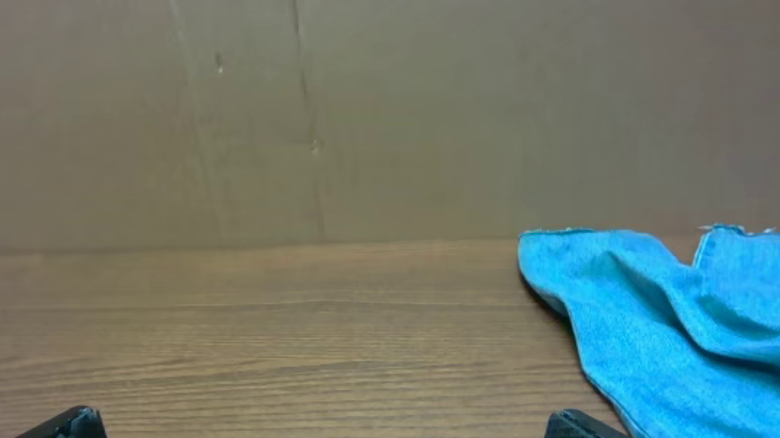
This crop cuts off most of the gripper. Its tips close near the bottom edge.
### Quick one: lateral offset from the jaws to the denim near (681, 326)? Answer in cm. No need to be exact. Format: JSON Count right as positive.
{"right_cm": 28}

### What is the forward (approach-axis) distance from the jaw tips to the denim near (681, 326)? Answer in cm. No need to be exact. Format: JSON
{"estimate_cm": 24}

